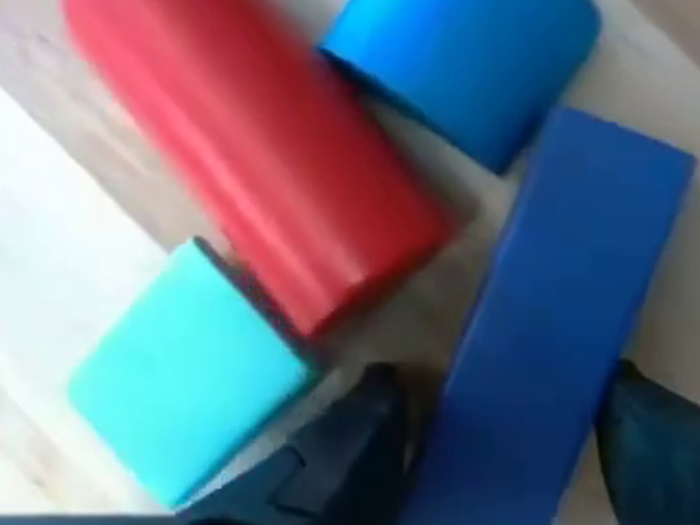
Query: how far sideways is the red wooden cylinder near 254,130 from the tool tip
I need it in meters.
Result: Around 0.036 m to the left.
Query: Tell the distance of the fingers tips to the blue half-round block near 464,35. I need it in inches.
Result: It's 2.3 in.
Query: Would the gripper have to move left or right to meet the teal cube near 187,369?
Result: Left, that's it.
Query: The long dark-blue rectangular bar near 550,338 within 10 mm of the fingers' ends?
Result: no
